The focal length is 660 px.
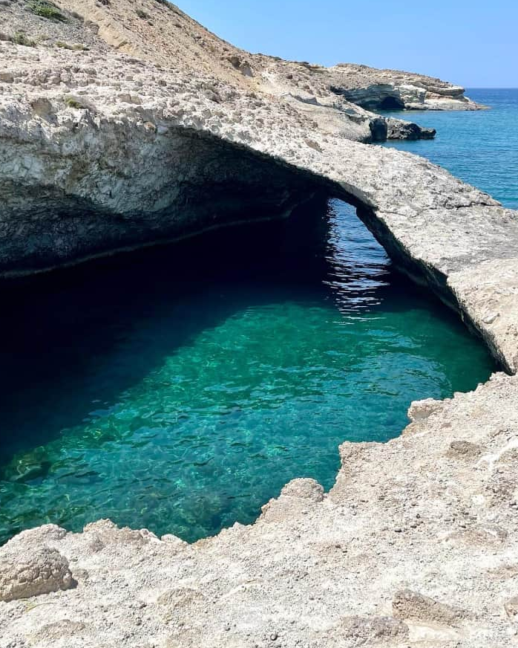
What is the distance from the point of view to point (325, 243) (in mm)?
30327

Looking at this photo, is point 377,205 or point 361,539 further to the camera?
point 377,205

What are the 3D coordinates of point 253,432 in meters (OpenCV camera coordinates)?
(-0.11, 2.24, 14.01)

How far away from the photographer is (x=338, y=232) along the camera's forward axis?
3289 centimetres

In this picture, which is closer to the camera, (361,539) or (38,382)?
(361,539)

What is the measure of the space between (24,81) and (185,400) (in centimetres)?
1091

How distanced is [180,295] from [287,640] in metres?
17.0

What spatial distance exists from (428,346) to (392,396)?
3300mm

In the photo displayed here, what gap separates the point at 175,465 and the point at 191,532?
1.97m

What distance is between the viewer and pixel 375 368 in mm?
16990

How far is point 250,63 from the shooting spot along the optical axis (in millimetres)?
52812

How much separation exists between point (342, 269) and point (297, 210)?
11098 millimetres

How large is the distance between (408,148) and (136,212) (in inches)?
1907

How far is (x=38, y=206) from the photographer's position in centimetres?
2023

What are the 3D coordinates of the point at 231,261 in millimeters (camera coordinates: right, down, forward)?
(-1091, -2544, 26703)

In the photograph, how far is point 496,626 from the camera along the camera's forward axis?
242 inches

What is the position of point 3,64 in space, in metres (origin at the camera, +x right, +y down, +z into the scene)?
(-7.84, -7.95, 19.87)

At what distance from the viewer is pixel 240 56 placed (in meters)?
53.6

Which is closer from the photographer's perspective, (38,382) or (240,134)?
(38,382)

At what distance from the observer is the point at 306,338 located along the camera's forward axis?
747 inches

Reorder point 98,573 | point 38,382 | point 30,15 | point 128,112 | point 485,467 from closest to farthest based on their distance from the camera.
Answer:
point 98,573 < point 485,467 < point 38,382 < point 128,112 < point 30,15

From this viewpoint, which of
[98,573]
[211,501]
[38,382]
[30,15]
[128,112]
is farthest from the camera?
[30,15]

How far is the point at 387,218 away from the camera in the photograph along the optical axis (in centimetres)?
2089
